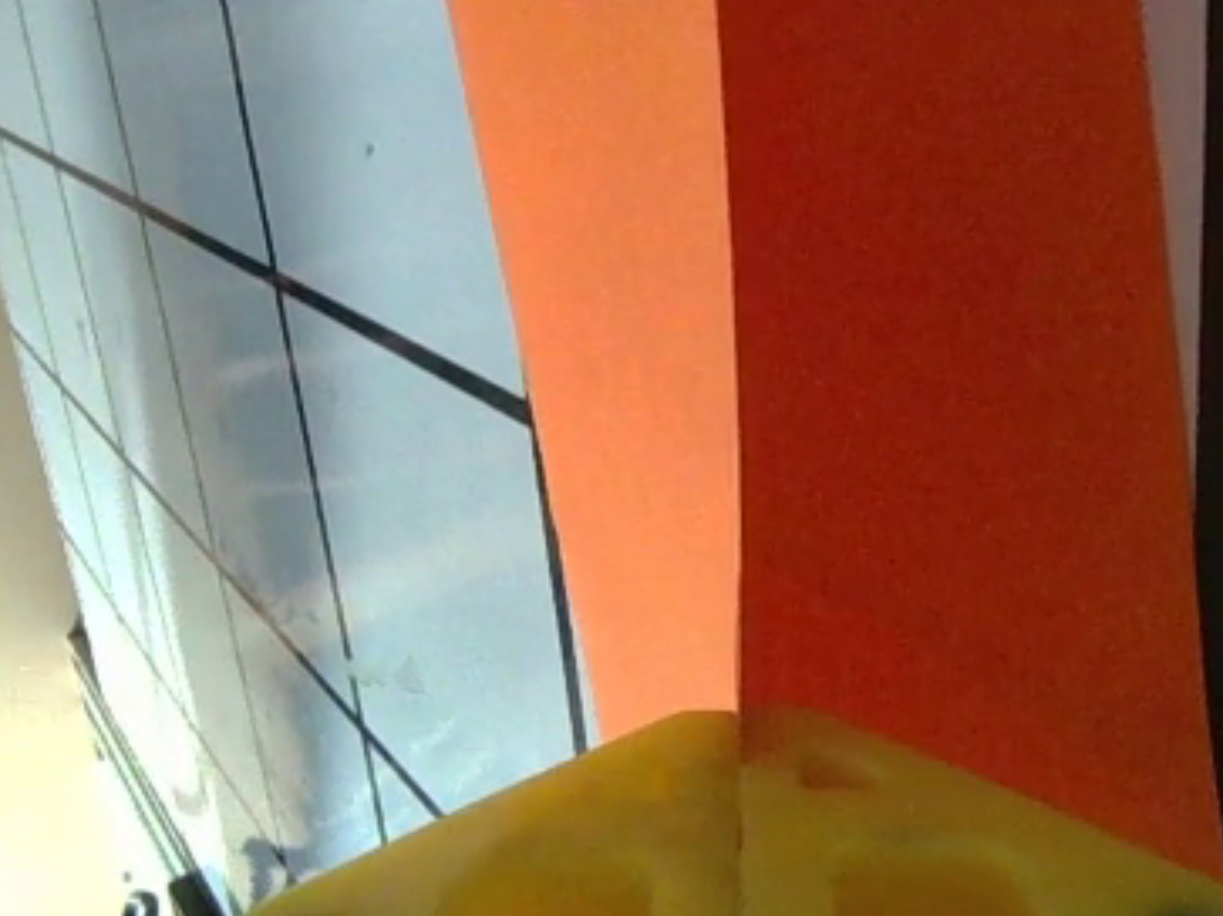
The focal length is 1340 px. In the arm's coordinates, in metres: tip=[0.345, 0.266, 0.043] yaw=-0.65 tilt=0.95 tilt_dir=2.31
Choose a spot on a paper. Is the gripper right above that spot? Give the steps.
Paper: at (847, 75)
Spot straight below the gripper: (1023, 638)
Offset right in the image ≈ -0.004 m
Offset up in the image ≈ 0.048 m
Image right, in the arm's axes = (cos(yaw), sin(yaw)) = (cos(-0.65), sin(-0.65)) = (0.796, -0.605)
Image up, in the arm's axes = (-sin(yaw), cos(yaw)) = (0.605, 0.796)
Move = offset right × image right + offset up × image up = -0.004 × (0.796, -0.605) + 0.048 × (0.605, 0.796) = (0.026, 0.041) m
Target = tip + move = (0.345, 0.266) + (0.026, 0.041) = (0.371, 0.307) m
Length of the move = √(0.026² + 0.041²) = 0.049 m
Lined up (within 0.02 m)? 0.049 ≥ 0.02, so no
